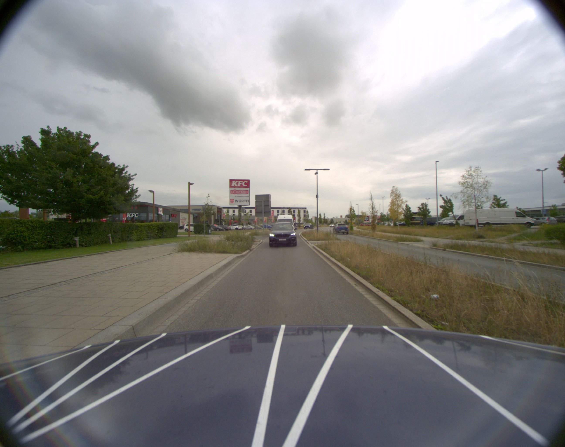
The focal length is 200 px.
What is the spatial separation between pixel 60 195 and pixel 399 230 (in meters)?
35.1

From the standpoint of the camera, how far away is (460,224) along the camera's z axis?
2964cm

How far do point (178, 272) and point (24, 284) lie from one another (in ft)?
10.8

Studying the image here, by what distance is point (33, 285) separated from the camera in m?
4.79

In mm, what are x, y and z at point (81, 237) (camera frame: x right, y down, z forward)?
(-11045, 641, 10841)

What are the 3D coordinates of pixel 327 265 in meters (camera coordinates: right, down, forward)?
(1.69, 1.52, 7.57)

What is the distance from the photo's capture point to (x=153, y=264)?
23.9ft

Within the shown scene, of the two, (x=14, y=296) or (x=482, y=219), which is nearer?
(x=14, y=296)

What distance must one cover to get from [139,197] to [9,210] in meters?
82.7

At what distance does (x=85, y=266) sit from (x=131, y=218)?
56.1m

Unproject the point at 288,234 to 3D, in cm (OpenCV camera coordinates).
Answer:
(33, 57, 1323)

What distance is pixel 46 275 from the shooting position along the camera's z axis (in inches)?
222

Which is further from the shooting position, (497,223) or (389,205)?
(389,205)

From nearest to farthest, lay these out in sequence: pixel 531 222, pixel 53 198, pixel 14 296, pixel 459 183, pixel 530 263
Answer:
pixel 14 296 → pixel 530 263 → pixel 53 198 → pixel 459 183 → pixel 531 222

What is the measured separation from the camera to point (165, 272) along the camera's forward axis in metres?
6.20

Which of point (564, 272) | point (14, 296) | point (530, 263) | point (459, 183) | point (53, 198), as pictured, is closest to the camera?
point (14, 296)

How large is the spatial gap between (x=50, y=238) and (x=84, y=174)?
3.62m

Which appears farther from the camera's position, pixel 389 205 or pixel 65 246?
pixel 389 205

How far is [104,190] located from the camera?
1047cm

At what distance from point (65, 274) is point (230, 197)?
3022 inches

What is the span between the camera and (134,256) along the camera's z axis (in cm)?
881

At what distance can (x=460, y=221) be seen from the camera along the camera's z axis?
29629mm

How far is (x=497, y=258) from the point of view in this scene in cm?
871
